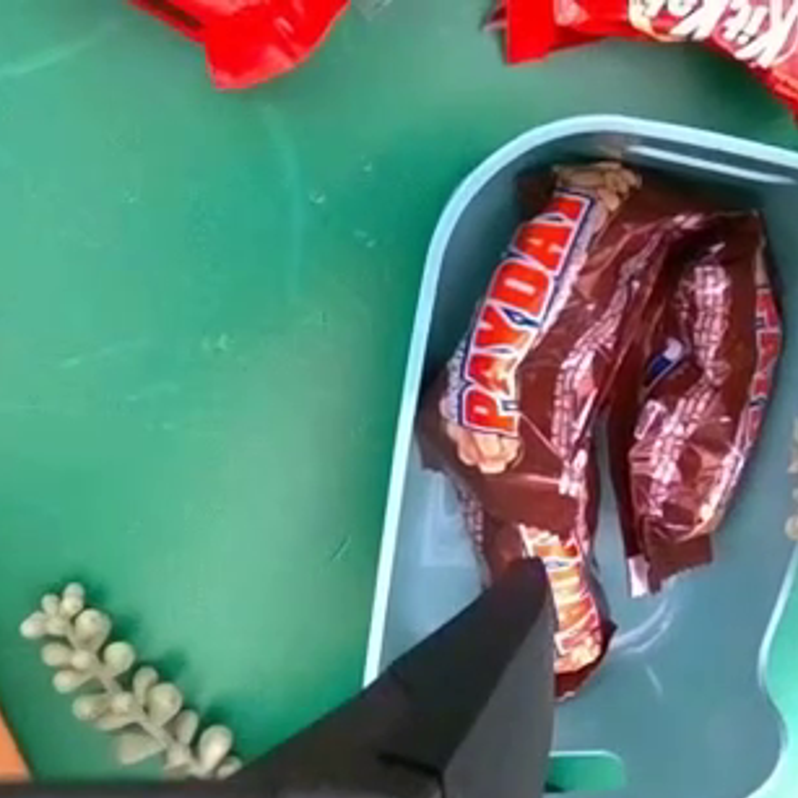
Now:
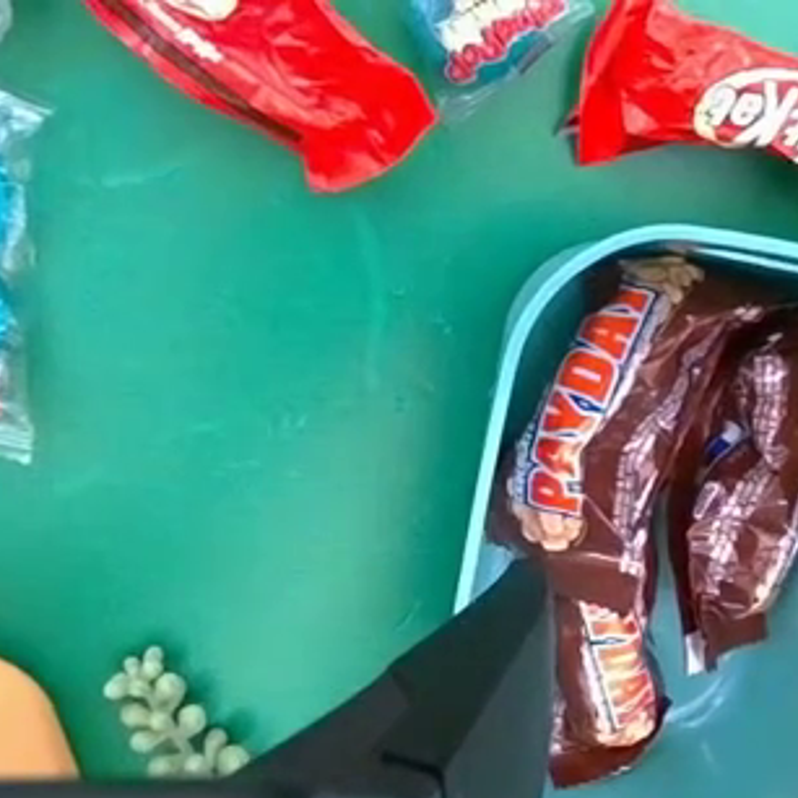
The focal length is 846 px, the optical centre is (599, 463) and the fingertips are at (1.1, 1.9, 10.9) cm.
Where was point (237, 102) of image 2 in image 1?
out of view
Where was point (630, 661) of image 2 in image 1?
[573, 585]
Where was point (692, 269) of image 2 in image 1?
[629, 174]
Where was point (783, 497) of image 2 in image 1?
[726, 414]
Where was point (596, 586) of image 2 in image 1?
[536, 508]
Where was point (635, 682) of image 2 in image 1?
[579, 606]
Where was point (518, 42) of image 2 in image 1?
out of view
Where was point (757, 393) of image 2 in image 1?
[698, 307]
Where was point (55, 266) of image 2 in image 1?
out of view
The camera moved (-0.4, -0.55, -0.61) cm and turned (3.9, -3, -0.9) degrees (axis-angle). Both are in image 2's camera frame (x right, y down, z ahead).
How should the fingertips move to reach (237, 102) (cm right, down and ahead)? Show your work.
Same point in image 1: out of view, so can't triangulate
Depth by eye ≈ 15.7 cm
Right of the camera = (x − centre x) × depth / focal length = (237 − 599) × 15.7 / 846 = -6.7 cm
Down from the camera = (y − centre y) × depth / focal length = (102 − 463) × 15.7 / 846 = -6.7 cm
Offset = (right, down, depth) − fingertips = (-6.7, -6.7, 15.7) − (1.1, 1.9, 10.9) = (-7.8, -8.6, 4.8) cm
Between the fingers? no
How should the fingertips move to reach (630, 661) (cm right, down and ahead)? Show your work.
Same point in image 1: (573, 585)
Lens distortion: small
With the camera's turn undone = (573, 585) rotated by (-3.9, 3, 0.9) degrees = (615, 644)
Disparity in y = 644 − 661 = -17 px
Pixels from centre = 644 − 463 = 181 px
Depth = (focal length × move down − pixels from centre × move ahead) / disparity = (846 × (-0.55) − 181 × (-0.61)) / (-17) = (-465.3 − (-110.41)) / (-17) = -354.89 / (-17) = 20.9 cm
Right of the camera = (x − centre x) × depth / focal length = (630 − 599) × 20.9 / 846 = 0.8 cm
Down from the camera = (y − centre y) × depth / focal length = (661 − 463) × 20.9 / 846 = 4.9 cm
Offset = (right, down, depth) − fingertips = (0.8, 4.9, 20.9) − (1.1, 1.9, 10.9) = (-0.3, 3.0, 10.0) cm
Between the fingers? no
